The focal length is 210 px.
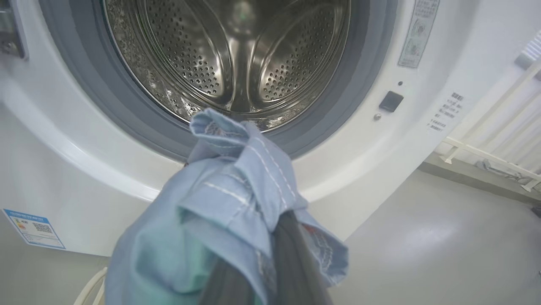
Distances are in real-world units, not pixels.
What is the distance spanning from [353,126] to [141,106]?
281 millimetres

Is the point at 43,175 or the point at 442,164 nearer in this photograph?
the point at 43,175

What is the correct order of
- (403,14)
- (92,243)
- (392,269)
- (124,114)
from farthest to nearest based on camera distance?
(392,269) > (92,243) > (124,114) > (403,14)

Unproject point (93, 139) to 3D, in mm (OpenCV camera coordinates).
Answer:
(-225, -29, 257)

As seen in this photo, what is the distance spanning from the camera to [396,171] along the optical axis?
29.9 centimetres

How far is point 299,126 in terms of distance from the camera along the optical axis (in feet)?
0.928

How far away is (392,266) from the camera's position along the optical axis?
67.2 cm

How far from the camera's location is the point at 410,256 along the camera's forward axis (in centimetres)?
73.8

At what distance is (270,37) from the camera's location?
1.674 ft

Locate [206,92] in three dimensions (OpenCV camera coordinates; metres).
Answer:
(-0.180, -0.199, 0.588)

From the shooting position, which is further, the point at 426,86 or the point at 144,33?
the point at 144,33

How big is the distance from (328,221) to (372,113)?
204 mm

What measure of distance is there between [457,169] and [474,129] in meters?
0.277

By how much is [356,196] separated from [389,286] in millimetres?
476

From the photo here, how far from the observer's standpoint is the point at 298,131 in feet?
0.922

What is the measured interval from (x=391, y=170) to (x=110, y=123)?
0.376 m

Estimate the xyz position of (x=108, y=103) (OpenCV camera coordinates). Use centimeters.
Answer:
(-18.2, -6.7, 22.8)

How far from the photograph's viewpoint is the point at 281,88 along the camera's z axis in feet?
1.964

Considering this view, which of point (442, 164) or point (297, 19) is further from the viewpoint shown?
point (442, 164)

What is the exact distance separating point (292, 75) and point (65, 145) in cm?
51.0

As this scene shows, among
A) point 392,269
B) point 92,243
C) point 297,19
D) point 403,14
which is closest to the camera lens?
point 403,14

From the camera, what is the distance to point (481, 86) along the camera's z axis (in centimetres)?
22.1

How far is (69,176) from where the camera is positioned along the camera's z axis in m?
0.270
